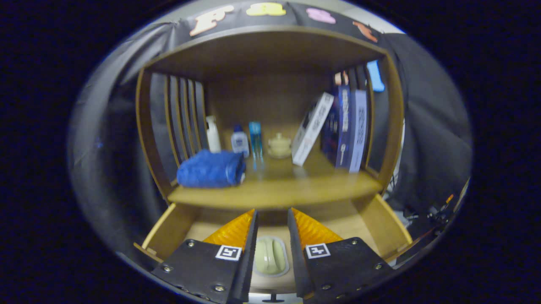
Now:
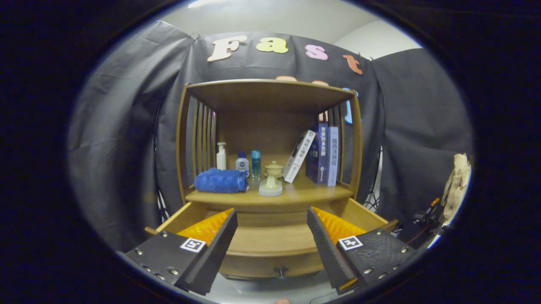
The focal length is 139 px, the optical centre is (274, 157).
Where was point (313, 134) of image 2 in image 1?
[331, 99]
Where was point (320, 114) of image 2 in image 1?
[337, 75]
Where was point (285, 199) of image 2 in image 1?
[291, 196]
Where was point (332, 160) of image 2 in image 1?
[357, 138]
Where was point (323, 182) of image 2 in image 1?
[344, 166]
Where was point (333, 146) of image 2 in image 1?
[359, 118]
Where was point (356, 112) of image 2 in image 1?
[392, 74]
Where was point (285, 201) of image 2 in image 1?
[291, 199]
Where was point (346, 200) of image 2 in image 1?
[371, 198]
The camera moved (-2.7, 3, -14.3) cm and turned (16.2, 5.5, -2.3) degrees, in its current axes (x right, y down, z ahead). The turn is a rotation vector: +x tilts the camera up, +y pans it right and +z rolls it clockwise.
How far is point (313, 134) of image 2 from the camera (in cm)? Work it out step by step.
Same point in image 1: (331, 99)
Lens distortion: too large to triangulate
Estimated depth ≈ 53.3 cm
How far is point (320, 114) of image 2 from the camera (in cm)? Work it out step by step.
Same point in image 1: (337, 75)
Lens distortion: too large to triangulate
Estimated depth ≈ 67.4 cm
